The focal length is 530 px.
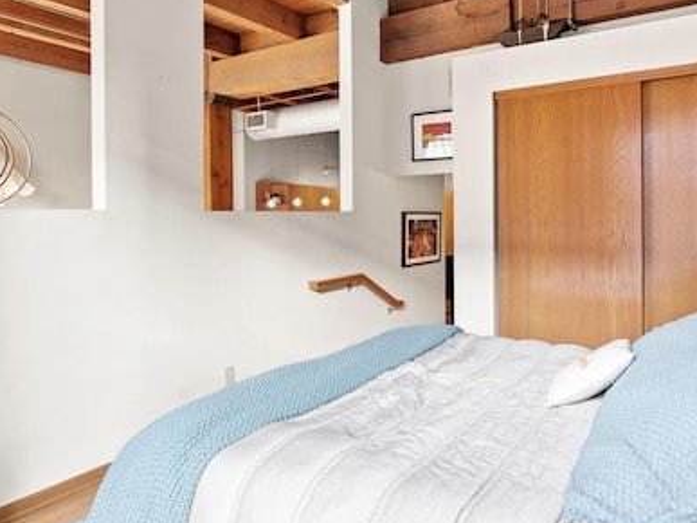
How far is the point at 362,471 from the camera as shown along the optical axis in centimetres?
128

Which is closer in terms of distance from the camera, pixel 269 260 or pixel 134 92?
pixel 134 92

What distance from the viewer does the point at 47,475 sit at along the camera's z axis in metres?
2.53

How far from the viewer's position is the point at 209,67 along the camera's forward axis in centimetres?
516

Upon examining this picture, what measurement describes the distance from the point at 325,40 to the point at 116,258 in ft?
9.02

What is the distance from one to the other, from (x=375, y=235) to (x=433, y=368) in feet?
7.73

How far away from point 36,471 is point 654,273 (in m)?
3.31

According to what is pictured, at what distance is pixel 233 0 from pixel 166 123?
5.98ft

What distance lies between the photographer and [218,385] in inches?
126

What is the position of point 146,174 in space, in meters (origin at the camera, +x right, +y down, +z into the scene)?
(-1.02, -0.45, 2.77)

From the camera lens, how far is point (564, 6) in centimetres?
345

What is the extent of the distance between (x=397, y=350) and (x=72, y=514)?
1.57 meters

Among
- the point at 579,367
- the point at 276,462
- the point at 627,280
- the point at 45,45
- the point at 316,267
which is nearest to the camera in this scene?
the point at 276,462

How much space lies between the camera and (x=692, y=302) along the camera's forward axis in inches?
114

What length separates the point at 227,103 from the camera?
5.67 meters

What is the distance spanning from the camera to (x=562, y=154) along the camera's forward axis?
3.25 m

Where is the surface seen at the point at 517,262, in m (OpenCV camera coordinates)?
(1.14, 0.00, 3.49)

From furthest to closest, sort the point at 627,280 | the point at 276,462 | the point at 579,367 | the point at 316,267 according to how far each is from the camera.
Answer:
the point at 316,267 > the point at 627,280 > the point at 579,367 > the point at 276,462

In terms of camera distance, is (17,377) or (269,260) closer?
(17,377)

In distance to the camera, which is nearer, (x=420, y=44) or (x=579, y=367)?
(x=579, y=367)

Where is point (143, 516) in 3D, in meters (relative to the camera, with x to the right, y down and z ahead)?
(-0.51, 0.64, 1.44)

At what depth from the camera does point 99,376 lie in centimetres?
267

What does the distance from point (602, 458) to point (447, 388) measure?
33.1 inches
